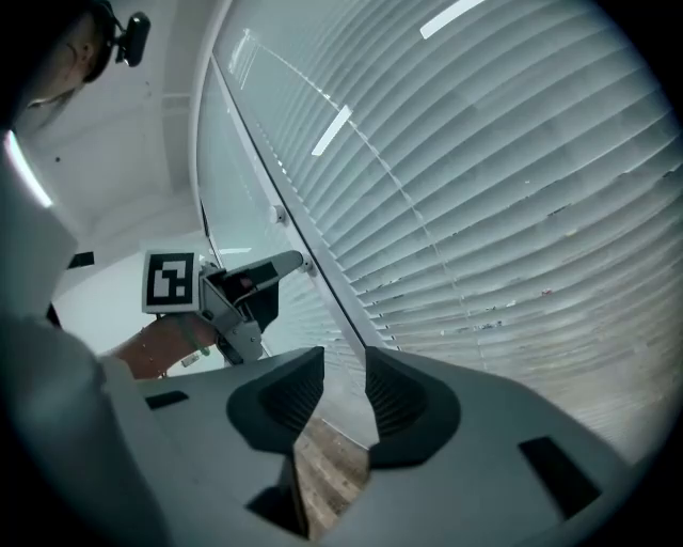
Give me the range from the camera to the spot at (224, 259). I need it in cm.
102.2 centimeters

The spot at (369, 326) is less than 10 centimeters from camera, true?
no

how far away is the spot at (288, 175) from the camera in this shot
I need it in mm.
252 millimeters

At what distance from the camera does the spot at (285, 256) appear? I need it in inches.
8.3 inches

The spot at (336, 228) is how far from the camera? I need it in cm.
22.4 centimeters

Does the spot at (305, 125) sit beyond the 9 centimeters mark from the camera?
yes

